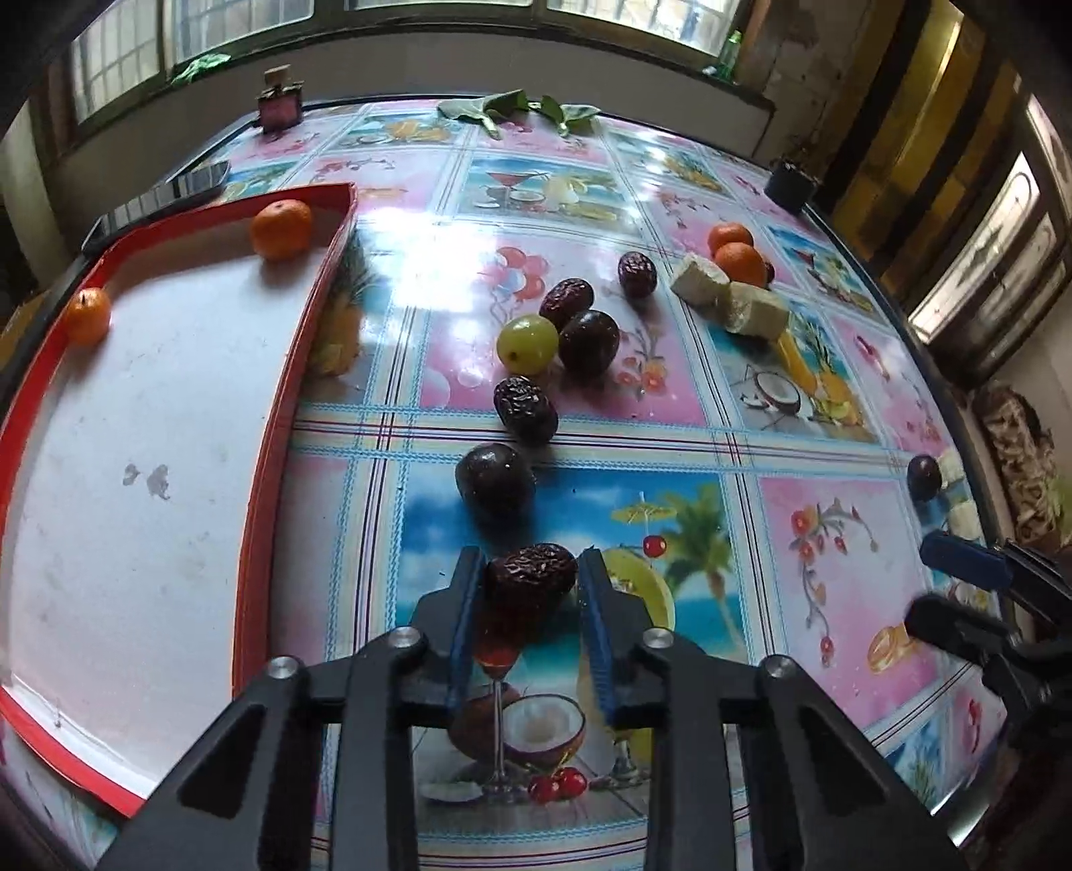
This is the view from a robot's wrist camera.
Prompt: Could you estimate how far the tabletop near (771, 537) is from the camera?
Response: About 15.0 cm.

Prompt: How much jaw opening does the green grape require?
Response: Looks like 2.5 cm.

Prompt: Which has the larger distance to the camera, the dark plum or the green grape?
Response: The green grape sits farther back.

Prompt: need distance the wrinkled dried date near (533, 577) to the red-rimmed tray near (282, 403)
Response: I get 9.5 cm.

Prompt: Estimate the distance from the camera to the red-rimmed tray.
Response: 11.4 cm from the camera.

